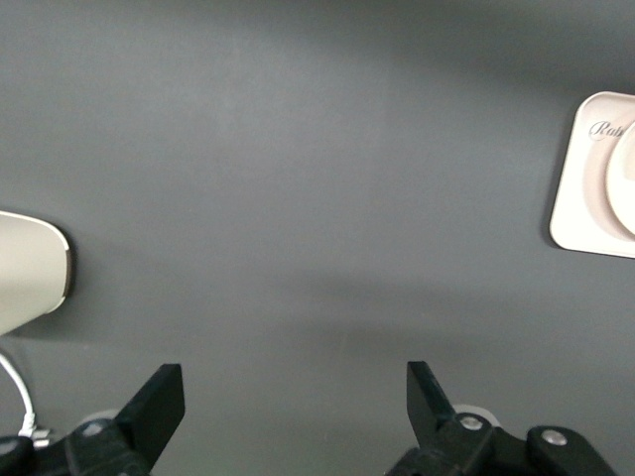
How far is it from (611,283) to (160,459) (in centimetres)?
75.2

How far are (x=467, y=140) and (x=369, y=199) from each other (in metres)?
0.159

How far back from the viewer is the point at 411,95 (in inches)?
20.50

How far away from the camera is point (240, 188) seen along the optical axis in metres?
0.536

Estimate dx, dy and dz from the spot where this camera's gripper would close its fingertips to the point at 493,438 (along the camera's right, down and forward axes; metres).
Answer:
(0.056, -0.010, -0.064)

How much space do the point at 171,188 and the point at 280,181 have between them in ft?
0.499

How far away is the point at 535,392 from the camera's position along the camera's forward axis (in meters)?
0.604

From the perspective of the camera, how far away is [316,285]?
1.850 ft

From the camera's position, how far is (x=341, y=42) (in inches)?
19.94

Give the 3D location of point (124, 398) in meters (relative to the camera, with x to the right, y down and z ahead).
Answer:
(-0.302, 0.240, 0.587)

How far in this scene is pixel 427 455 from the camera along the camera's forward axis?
0.087 m

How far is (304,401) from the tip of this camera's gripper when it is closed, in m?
0.470

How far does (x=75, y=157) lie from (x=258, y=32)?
300mm

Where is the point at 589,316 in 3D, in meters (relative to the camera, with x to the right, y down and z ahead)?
(0.413, 0.114, 0.584)

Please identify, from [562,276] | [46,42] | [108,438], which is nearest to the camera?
[108,438]

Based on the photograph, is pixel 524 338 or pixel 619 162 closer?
pixel 619 162

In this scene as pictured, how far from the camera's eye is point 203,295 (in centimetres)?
56.2

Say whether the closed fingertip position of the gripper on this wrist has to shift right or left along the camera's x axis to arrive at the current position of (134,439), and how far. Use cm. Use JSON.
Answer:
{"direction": "left", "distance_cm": 4.5}

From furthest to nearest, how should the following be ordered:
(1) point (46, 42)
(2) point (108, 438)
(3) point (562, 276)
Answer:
(3) point (562, 276) → (1) point (46, 42) → (2) point (108, 438)

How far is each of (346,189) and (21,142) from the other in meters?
0.447

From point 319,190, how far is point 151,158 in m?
0.236

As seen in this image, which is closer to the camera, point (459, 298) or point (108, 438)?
point (108, 438)

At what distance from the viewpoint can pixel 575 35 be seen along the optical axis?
51.2 cm

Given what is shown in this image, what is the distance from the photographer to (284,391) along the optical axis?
592mm

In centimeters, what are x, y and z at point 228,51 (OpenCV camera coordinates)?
(-12.1, -25.3, 50.4)

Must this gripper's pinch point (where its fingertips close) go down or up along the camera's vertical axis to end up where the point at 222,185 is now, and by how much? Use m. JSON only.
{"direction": "up", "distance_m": 0.141}

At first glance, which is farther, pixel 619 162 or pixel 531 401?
pixel 531 401
